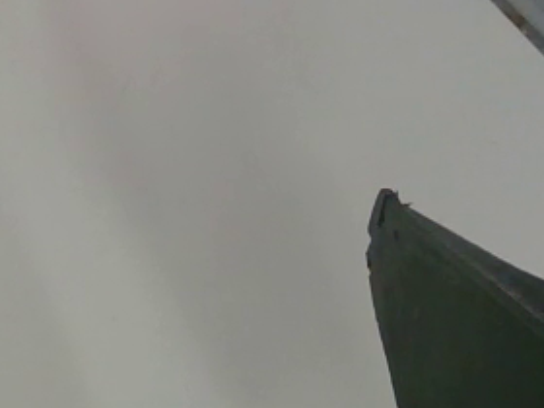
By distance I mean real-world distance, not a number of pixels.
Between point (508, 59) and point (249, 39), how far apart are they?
130 millimetres

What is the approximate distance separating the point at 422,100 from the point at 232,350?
0.153 metres

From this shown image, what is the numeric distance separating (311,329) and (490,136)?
0.124 metres

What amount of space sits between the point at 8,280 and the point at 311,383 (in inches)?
6.25

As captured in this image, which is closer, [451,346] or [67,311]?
[451,346]

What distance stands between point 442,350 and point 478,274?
0.014 meters

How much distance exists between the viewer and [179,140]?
43.5cm

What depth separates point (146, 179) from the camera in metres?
0.428

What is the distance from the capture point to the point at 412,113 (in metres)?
0.423

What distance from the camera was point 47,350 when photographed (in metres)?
0.401

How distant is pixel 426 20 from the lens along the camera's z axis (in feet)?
1.449

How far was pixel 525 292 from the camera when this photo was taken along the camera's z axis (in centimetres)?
10.7

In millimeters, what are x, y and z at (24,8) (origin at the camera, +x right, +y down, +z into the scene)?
(-150, -118, 484)

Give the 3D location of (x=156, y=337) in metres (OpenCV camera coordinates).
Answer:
(-0.055, 0.062, 0.396)

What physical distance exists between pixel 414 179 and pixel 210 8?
0.150 meters

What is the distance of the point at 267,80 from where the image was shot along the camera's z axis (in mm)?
441

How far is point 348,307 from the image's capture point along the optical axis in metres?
0.390

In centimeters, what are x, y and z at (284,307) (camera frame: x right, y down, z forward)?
(0.4, 4.7, 39.4)

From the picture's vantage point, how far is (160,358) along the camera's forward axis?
15.43 inches
